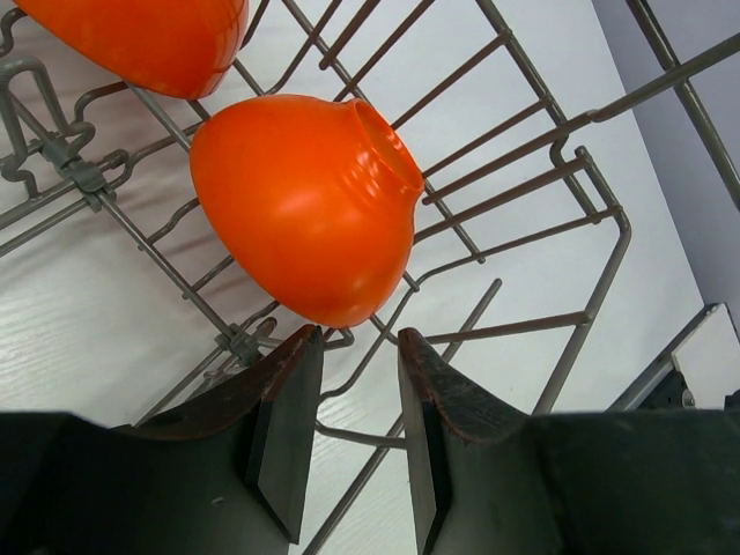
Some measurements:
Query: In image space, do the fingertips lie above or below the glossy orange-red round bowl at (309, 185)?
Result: Below
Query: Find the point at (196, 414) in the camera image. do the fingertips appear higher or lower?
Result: Higher
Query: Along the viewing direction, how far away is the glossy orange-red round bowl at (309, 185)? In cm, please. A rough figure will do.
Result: 16 centimeters
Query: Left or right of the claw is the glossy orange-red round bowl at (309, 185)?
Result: Left
